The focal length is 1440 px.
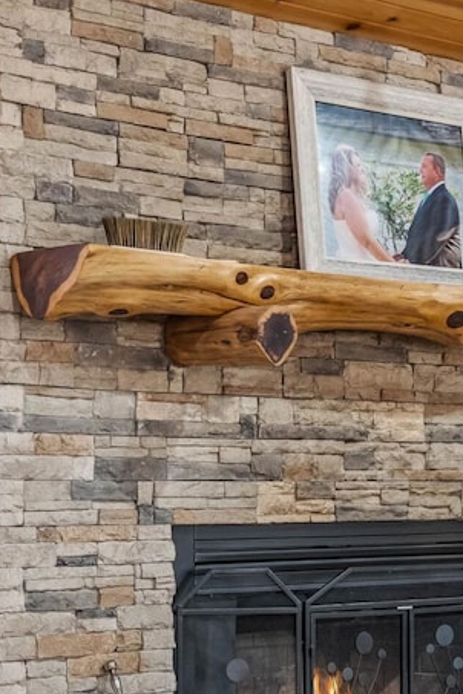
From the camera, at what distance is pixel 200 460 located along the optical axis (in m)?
3.72

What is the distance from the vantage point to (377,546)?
4.02 metres

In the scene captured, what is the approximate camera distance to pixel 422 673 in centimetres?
406

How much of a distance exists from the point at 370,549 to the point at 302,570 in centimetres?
25

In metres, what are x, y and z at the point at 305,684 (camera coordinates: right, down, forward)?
(0.20, 0.89, 3.76)

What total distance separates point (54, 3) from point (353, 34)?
0.91 metres

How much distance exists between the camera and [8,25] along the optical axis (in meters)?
3.50

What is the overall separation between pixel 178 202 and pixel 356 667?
1357 millimetres

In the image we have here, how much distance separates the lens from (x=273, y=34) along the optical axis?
3929 mm

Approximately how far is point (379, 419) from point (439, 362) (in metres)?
0.29

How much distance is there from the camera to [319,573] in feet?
12.7

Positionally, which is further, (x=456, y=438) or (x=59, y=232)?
(x=456, y=438)

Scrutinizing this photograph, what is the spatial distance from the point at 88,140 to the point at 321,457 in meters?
1.05

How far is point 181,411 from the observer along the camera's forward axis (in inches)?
146

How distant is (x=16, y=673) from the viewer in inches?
133

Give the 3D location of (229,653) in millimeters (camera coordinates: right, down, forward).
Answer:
(-8, 795, 3704)

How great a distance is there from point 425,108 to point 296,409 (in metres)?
0.96

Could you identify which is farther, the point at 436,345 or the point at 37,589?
the point at 436,345

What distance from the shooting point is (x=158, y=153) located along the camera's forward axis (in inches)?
146

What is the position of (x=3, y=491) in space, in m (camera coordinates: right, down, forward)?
(-0.53, 0.34, 3.41)
